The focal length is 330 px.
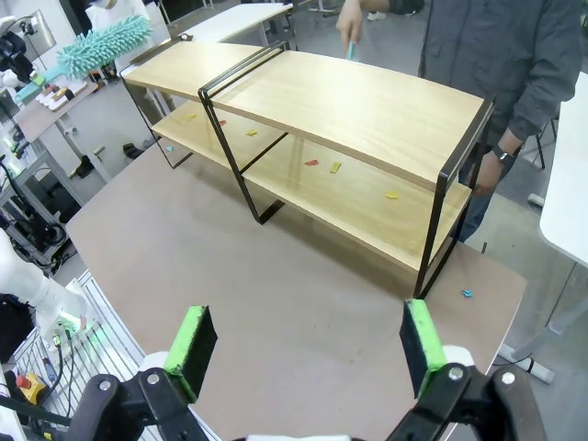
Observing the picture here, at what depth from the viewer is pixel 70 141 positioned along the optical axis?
244.8 cm

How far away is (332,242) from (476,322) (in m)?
0.34

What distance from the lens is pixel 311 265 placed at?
69.1 cm

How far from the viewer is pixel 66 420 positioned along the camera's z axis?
53.3 centimetres

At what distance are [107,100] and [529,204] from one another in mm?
4567

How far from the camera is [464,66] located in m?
0.61

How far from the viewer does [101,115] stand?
11.101ft

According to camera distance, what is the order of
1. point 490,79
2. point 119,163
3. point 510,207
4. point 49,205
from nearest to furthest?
point 490,79, point 510,207, point 49,205, point 119,163

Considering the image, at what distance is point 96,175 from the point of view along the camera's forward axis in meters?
2.57

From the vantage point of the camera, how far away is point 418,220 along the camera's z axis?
1.701ft

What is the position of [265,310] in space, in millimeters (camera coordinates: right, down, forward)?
(-59, 166, 648)

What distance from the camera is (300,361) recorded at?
57.2 cm

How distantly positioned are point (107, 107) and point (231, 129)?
146.36 inches

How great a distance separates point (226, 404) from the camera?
54.2 centimetres

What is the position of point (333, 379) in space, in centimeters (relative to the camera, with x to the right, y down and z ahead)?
(6.7, 26.8, 54.0)

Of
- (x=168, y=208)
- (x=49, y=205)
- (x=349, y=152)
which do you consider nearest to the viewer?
(x=349, y=152)

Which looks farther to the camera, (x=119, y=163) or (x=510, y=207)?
(x=119, y=163)

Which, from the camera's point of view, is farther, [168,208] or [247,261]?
[168,208]

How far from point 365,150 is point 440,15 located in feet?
1.65

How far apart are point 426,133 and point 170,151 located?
911mm

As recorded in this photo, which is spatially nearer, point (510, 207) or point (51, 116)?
point (510, 207)

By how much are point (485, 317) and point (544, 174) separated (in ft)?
5.52

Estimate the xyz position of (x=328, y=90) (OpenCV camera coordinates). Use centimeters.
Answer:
(5.0, -20.2, 46.4)
